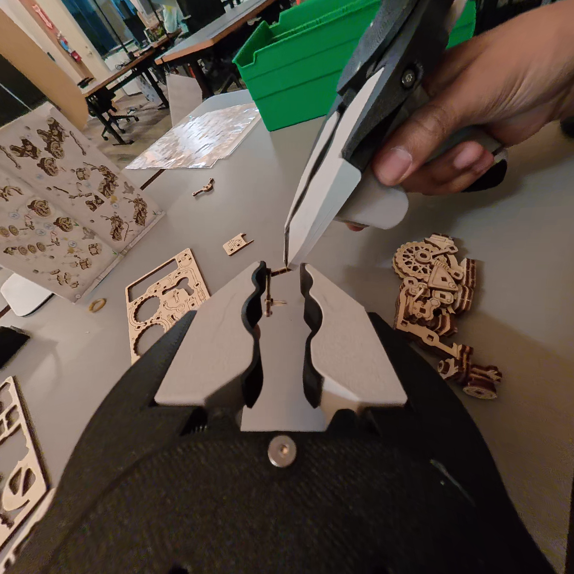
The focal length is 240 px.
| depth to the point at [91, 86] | 317.5cm. |
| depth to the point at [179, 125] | 61.3cm. |
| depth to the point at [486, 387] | 11.9cm. |
